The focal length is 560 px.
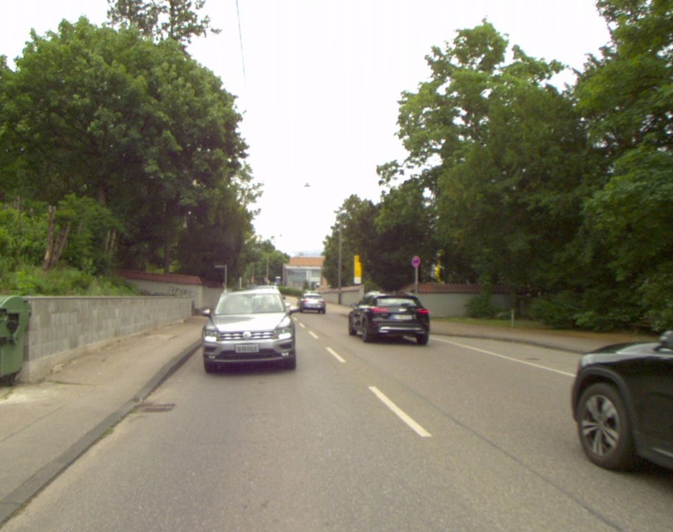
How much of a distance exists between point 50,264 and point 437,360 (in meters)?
11.7

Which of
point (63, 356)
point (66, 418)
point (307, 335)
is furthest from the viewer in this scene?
point (307, 335)

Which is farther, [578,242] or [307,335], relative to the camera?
[578,242]

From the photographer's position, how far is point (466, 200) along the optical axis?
75.2 ft

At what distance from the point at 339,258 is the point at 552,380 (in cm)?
5878

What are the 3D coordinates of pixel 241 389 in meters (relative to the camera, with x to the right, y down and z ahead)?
(-1.69, 2.16, 9.49)

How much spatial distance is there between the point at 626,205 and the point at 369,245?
2095cm

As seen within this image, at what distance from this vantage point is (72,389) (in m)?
8.76

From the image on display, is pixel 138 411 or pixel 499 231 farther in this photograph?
pixel 499 231

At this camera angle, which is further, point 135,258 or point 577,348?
point 135,258

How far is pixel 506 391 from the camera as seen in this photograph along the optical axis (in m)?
9.47

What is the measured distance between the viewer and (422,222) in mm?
39573

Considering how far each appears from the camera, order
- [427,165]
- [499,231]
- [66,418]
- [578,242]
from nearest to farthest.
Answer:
[66,418] < [578,242] < [499,231] < [427,165]

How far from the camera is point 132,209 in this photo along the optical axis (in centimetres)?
2553

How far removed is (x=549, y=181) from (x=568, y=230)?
235 centimetres

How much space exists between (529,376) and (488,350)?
15.3 ft

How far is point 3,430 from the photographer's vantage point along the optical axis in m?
6.05

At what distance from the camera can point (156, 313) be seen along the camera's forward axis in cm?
1920

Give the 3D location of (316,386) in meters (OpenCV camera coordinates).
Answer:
(-0.40, 2.08, 9.52)

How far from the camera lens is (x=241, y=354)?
10033 millimetres

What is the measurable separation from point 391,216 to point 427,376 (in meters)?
24.3

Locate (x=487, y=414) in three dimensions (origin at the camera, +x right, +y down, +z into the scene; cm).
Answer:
(190, 193, 742)

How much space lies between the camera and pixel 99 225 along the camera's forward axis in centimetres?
2038
